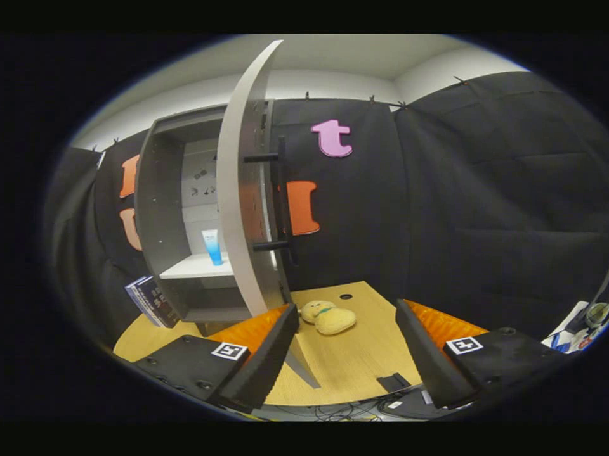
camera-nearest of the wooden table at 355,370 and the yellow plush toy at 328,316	the wooden table
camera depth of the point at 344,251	40.9 in
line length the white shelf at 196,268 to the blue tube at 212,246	4.1 in
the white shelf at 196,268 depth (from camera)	23.1 in
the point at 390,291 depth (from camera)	42.0 in
